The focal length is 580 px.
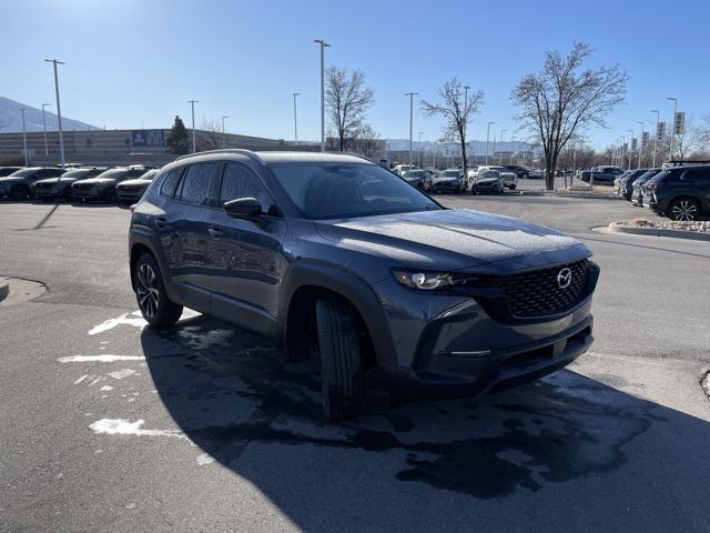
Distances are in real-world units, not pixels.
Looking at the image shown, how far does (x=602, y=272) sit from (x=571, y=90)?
112 ft

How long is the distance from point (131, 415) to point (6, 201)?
29.5 m

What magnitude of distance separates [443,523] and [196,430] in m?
1.78

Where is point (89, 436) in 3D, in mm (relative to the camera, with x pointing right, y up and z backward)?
(-1687, -1081, -3705)

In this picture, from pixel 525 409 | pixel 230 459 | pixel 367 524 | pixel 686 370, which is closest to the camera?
pixel 367 524

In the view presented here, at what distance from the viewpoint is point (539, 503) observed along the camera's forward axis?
116 inches

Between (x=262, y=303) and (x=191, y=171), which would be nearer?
(x=262, y=303)

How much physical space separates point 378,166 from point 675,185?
49.2 feet

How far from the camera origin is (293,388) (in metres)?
4.49

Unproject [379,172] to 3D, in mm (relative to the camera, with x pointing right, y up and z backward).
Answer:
(226, 847, -5273)

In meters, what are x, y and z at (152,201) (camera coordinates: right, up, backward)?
(-2.07, 0.66, -5.97)

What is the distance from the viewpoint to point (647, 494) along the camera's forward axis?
3.04m

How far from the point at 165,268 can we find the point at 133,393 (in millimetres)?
1514

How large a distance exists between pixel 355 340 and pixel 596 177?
203 ft

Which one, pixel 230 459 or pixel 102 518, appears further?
pixel 230 459

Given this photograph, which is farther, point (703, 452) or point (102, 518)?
point (703, 452)

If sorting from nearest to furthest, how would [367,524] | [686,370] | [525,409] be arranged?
1. [367,524]
2. [525,409]
3. [686,370]

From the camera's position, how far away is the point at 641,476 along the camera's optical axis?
10.6ft

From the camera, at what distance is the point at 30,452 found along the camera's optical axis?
3516 millimetres

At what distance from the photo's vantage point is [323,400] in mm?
3881

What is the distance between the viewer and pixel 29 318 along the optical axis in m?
6.65

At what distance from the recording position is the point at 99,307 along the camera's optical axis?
716cm

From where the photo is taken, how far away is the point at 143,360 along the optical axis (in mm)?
5180
